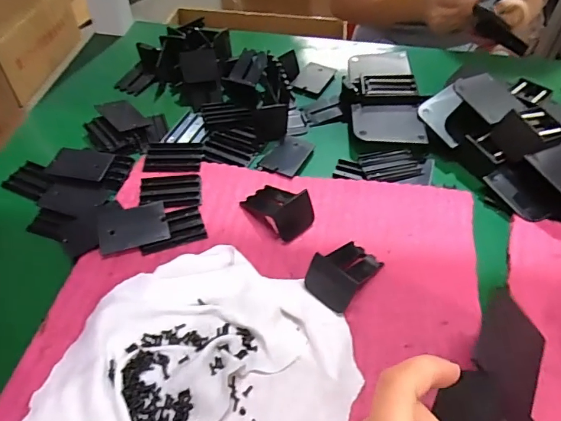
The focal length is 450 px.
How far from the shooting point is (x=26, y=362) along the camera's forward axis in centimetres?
30.4

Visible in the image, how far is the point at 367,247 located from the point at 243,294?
0.110 meters

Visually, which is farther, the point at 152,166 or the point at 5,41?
the point at 5,41

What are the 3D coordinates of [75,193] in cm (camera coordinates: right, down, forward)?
(-18.4, -1.5, 40.5)

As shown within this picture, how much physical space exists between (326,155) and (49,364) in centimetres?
29.4

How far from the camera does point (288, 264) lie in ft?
1.185

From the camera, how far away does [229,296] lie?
33.4 centimetres

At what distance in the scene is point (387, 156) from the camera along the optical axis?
0.443 metres

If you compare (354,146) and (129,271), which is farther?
(354,146)

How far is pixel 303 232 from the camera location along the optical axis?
1.250 feet

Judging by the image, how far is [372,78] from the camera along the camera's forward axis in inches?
19.33

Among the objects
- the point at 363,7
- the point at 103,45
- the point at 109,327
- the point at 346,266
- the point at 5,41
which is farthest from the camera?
the point at 5,41

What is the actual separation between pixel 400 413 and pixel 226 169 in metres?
0.285

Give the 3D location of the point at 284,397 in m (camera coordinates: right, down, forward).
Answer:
(0.002, 0.122, 0.295)

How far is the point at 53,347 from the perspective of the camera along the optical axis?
31.3 cm

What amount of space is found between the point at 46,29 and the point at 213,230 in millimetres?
1587

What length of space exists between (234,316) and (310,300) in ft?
0.187

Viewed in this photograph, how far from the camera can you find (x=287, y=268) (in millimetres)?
359

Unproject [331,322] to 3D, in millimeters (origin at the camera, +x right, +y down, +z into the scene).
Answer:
(37, 81, 327)

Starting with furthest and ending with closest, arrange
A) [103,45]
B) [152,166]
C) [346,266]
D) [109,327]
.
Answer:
[103,45] > [152,166] > [346,266] > [109,327]

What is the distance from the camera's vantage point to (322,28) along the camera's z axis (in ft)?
4.351

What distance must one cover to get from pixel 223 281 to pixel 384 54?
1.113 ft

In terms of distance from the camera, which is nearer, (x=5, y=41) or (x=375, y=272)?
(x=375, y=272)
